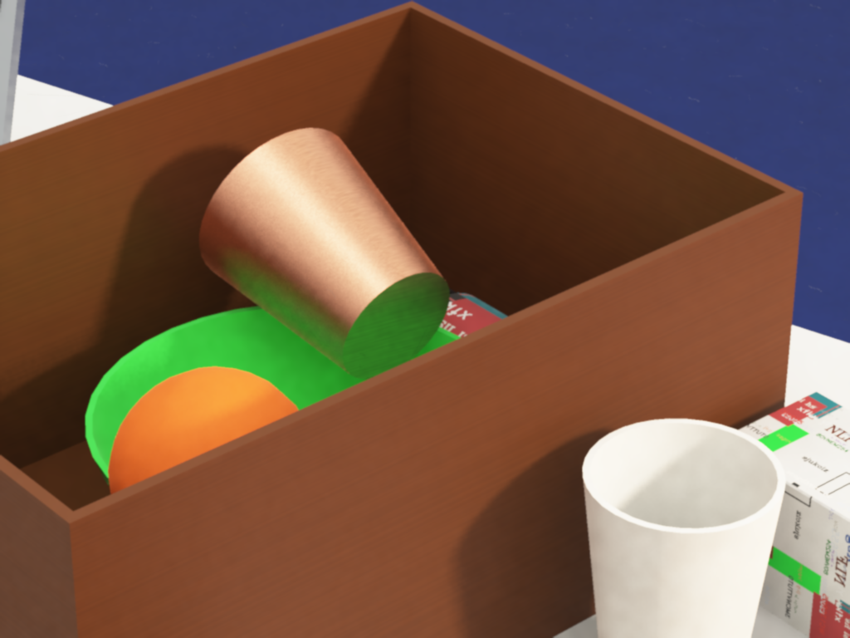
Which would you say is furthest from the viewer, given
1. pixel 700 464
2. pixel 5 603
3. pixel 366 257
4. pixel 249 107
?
pixel 249 107

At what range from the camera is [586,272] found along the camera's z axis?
4.249ft

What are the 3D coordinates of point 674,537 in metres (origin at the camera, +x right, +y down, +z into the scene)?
(0.097, 0.085, 1.061)

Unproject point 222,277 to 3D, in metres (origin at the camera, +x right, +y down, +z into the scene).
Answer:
(-0.094, -0.019, 1.259)

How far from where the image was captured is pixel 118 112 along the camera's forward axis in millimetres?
1234

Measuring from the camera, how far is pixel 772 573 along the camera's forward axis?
118.3 cm

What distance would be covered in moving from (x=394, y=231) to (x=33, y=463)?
0.699ft

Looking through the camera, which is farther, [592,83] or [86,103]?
[592,83]

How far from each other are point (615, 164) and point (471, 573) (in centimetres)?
23.0

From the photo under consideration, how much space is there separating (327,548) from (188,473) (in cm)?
9.0

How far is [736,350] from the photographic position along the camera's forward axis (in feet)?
3.882

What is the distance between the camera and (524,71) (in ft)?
4.200

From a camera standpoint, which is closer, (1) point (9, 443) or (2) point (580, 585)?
(2) point (580, 585)

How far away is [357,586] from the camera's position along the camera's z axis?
3.529ft

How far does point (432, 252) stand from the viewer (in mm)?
1388

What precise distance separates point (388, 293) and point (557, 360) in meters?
0.123

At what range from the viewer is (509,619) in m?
1.152

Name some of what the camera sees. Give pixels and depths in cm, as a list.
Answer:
- cup (324, 253): 120.8 cm
